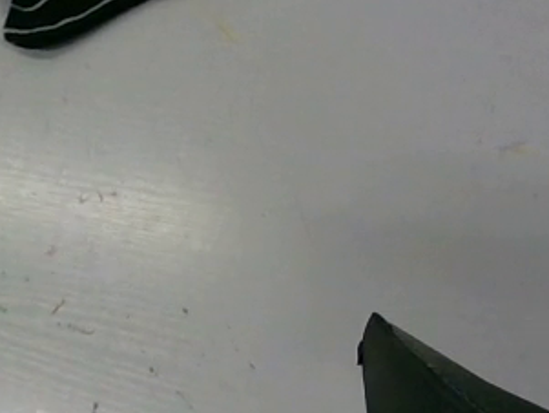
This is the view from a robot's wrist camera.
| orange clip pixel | Not in frame. |
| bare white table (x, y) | (194, 178) |
